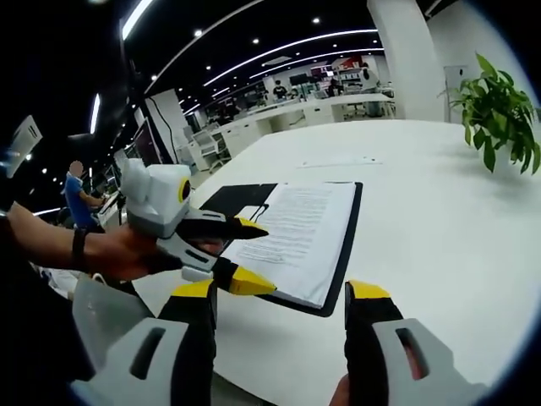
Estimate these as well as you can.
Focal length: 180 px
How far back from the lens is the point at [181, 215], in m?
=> 0.185 m or so.
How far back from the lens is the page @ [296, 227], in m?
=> 0.338 m or so.
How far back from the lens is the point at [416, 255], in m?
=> 0.207 m or so.
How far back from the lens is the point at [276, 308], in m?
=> 0.226 m or so.
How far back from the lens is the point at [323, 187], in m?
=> 0.421 m or so.
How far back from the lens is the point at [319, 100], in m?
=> 2.638 m or so.
